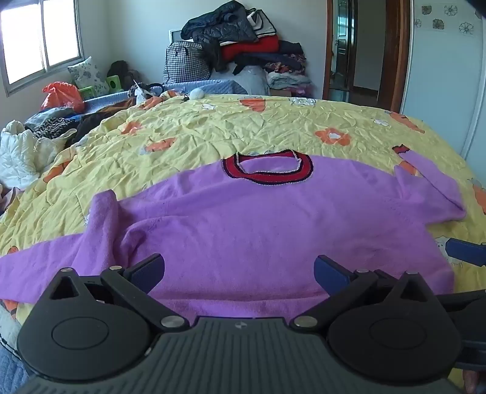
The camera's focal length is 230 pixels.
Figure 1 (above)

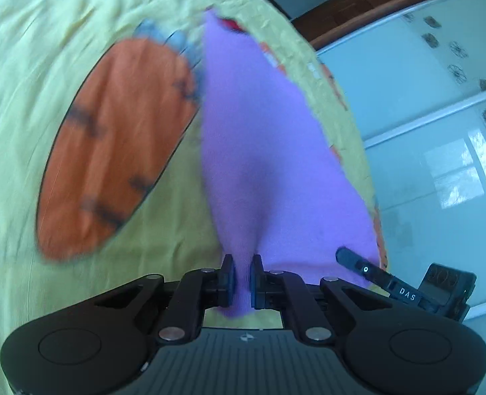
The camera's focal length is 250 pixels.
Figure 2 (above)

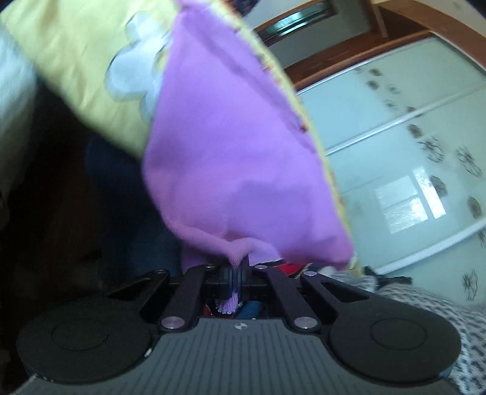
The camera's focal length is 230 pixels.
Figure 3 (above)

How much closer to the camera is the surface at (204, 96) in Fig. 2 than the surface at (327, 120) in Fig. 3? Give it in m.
1.20 m.
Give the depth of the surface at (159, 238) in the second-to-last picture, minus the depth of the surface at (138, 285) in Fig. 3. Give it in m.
0.06 m.
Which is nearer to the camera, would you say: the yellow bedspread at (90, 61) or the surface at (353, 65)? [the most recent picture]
The yellow bedspread at (90, 61).
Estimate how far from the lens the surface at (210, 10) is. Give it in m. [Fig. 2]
0.27 m.
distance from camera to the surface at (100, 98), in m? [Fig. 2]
0.13 m.
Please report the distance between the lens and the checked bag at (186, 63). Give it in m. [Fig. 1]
1.65 m.
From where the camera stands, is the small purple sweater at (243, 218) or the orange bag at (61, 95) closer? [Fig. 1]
The small purple sweater.
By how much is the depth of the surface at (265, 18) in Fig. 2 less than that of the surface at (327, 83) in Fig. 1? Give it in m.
1.75 m.
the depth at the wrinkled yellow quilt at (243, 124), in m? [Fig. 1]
0.59 m.
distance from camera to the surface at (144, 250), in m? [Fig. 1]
0.28 m.
